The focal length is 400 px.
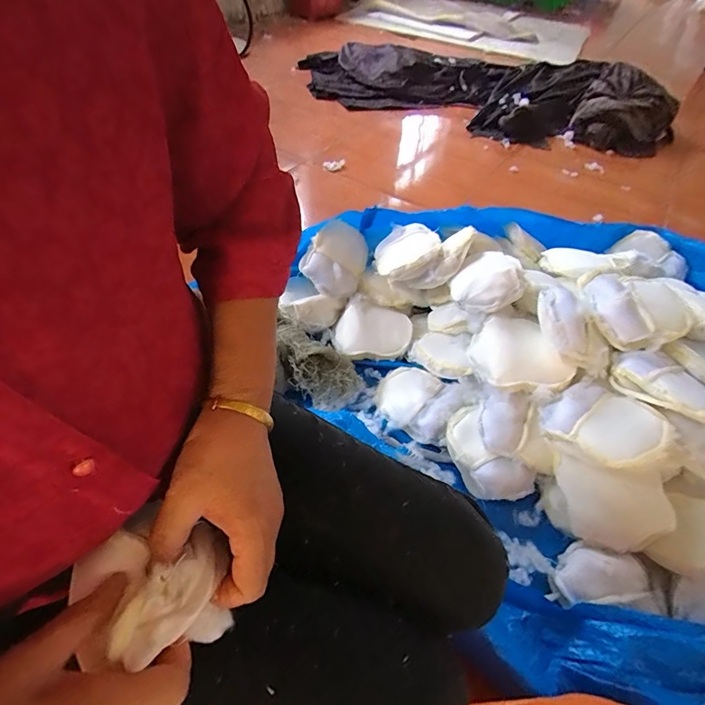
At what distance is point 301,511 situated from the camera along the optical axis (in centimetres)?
34.7

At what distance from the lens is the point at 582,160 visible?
1.695 meters

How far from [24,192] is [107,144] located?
4.3cm

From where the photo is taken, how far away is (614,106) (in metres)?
1.821

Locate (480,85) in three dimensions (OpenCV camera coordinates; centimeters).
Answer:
(68.3, -142.1, 213.8)

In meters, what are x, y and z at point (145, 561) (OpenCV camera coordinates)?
(-0.127, 0.128, 0.246)

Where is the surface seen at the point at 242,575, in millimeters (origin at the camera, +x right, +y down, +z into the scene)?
(-66, 134, 241)

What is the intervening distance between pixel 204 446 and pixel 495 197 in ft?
5.704

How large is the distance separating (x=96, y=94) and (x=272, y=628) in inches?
12.73

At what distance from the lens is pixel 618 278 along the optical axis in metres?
0.755

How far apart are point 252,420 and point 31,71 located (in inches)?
7.73

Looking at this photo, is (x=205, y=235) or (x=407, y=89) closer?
(x=205, y=235)

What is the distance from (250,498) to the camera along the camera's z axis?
0.248 meters

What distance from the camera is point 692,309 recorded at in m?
0.715

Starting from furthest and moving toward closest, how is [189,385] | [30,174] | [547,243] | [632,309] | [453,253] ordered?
[547,243] → [453,253] → [632,309] → [189,385] → [30,174]

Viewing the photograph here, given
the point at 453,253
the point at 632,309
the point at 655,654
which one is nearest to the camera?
the point at 655,654

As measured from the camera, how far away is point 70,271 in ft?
0.563

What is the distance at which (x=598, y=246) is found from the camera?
1.132 meters

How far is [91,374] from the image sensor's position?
0.194m

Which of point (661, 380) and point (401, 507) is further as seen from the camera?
point (661, 380)

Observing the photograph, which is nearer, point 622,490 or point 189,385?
point 189,385

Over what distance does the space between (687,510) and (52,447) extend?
81.4cm

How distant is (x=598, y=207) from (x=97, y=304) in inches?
70.79
